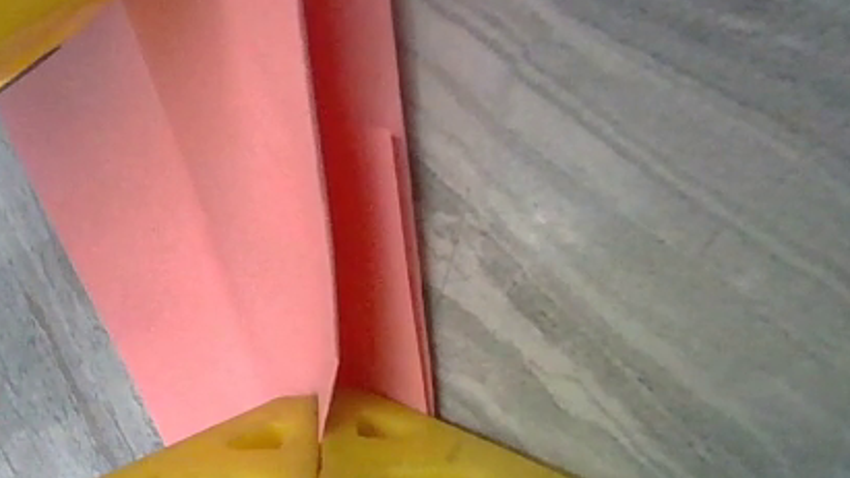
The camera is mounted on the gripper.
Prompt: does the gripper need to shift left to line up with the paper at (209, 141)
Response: Yes

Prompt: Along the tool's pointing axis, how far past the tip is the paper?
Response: 2.3 cm

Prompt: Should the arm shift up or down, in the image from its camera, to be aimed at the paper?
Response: Up

